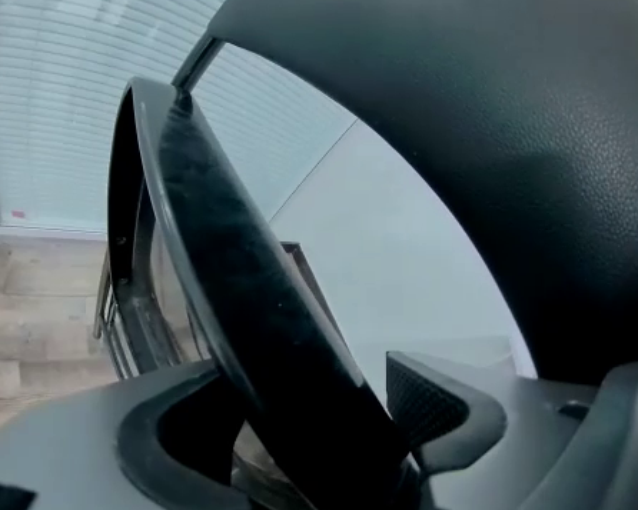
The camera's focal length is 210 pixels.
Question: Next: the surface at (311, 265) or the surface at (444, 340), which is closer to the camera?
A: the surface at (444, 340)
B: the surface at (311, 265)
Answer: A

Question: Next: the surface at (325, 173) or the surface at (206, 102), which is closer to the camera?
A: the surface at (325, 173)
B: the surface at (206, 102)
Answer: B

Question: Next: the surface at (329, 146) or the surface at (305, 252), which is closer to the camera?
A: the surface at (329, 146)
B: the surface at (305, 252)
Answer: A

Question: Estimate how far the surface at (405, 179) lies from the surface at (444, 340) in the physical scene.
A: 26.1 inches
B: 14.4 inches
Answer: A

